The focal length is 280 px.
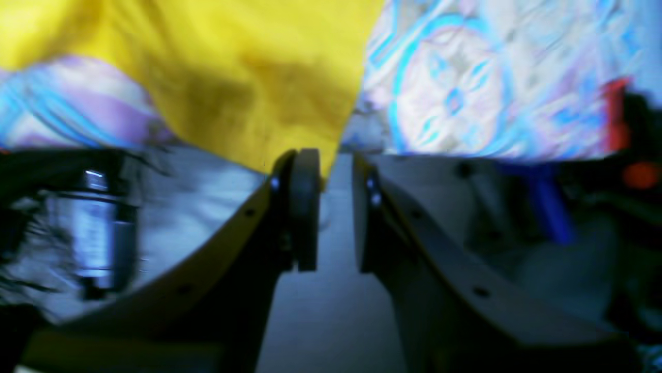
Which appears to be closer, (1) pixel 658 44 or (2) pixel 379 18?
(2) pixel 379 18

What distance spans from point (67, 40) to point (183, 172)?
771mm

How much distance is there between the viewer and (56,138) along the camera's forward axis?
10.2 centimetres

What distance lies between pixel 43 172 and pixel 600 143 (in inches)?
25.55

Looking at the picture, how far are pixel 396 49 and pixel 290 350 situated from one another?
3.588 feet

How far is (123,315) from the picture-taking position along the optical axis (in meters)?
0.049

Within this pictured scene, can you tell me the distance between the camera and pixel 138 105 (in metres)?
0.107

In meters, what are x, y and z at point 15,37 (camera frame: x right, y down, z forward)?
(-0.101, -0.048, 0.088)

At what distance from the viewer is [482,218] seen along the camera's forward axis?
1.272 metres

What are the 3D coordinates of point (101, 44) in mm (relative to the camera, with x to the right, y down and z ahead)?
(-81, -50, 98)

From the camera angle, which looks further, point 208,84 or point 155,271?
point 155,271

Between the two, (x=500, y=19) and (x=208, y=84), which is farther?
(x=500, y=19)

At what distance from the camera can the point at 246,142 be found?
0.126 metres

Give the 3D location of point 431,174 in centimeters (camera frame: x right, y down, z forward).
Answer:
(39.3, -5.1, 111.5)

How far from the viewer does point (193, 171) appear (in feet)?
2.636

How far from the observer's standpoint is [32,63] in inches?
3.66

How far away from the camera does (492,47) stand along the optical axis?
0.547 ft

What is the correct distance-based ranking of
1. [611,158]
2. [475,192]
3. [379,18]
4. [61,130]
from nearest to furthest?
1. [61,130]
2. [379,18]
3. [611,158]
4. [475,192]

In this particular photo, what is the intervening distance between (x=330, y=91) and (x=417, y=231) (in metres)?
0.084

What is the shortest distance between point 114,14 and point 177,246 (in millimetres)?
854

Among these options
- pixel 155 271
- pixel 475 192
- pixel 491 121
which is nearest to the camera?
pixel 491 121

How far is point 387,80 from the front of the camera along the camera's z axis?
14.6cm

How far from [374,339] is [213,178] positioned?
89.4cm
